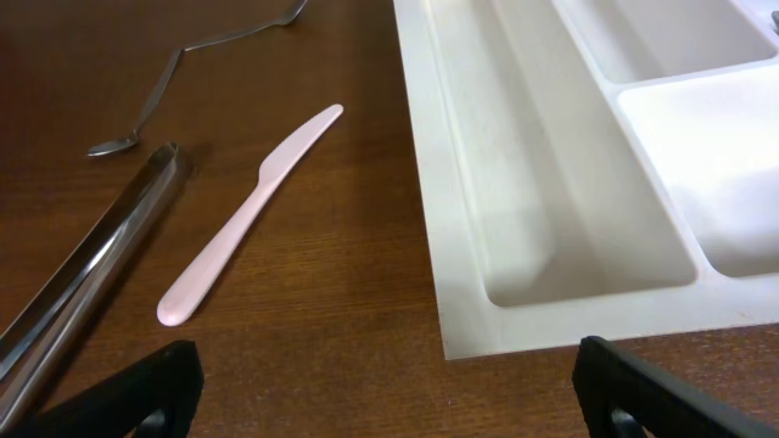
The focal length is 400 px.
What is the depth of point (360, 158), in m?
0.25
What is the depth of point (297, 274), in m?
0.22
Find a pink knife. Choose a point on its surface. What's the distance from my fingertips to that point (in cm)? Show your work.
Where the fingertips would meet: at (387, 360), depth ≈ 9.5 cm
Pink knife: at (188, 291), depth ≈ 21.8 cm
Ahead = object depth − fingertip depth = 21.8 − 9.5 = 12.3 cm
Right of the fingertips ≈ -11.2 cm
Down from the fingertips ≈ 0.6 cm
Distance = √(ahead² + right² + down²) = √(12.3² + (-11.2)² + 0.6²) = 16.6 cm
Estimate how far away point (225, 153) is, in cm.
27.6
